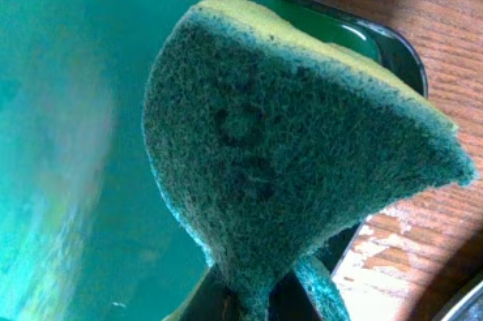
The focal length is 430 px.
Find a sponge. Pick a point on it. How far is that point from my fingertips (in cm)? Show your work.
Where the fingertips would meet: at (246, 283), depth ≈ 9.5 cm
Sponge: at (293, 137), depth ≈ 7.8 cm
Ahead = object depth - fingertip depth = 7.8 - 9.5 = -1.7 cm
Right of the fingertips ≈ 0.9 cm
Down from the fingertips ≈ -3.3 cm
Straight-line distance = √(ahead² + right² + down²) = √((-1.7)² + 0.9² + (-3.3)²) = 3.8 cm
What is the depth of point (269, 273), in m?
0.081
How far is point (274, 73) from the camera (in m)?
0.076
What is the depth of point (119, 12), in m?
0.164
